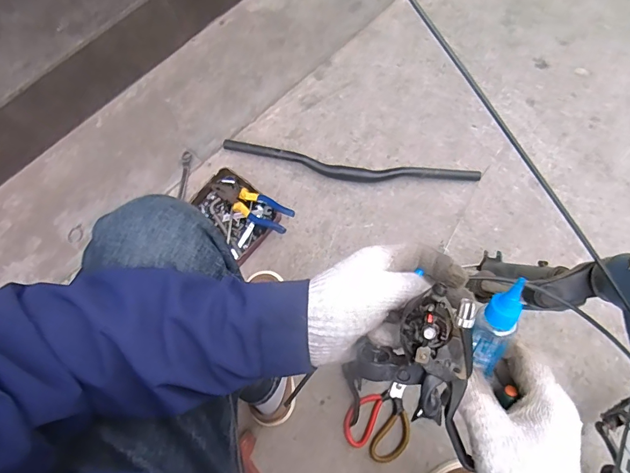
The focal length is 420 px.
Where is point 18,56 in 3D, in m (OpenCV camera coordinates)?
(-0.560, -0.341, 0.835)

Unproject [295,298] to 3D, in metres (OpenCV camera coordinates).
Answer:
(-0.014, 0.046, 0.315)

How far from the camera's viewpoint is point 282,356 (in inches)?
12.56

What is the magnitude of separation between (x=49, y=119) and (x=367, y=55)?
2.278ft

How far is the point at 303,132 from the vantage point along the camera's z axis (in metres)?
0.933

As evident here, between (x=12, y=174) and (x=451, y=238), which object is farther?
(x=12, y=174)

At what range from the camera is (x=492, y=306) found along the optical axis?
28.8 cm

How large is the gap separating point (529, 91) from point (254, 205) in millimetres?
688

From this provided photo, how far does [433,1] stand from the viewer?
1013mm

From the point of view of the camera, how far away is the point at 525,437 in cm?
29.2

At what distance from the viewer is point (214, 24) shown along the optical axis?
1.004 m

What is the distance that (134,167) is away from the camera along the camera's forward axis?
92.7 cm

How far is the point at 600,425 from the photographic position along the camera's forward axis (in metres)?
0.698

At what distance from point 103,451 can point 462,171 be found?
2.568 feet

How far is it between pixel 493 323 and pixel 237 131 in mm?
764

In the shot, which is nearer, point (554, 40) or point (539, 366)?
point (539, 366)

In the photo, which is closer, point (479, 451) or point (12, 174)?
point (479, 451)

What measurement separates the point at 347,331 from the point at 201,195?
640mm

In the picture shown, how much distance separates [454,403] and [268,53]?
35.38 inches

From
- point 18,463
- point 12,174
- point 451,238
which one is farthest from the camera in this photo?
point 12,174

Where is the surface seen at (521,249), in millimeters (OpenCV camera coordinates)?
(424, 26, 839)

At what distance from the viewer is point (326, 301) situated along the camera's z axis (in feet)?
1.020

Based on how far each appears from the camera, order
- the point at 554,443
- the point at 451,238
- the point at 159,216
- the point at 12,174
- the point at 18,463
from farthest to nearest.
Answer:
the point at 12,174
the point at 451,238
the point at 159,216
the point at 554,443
the point at 18,463
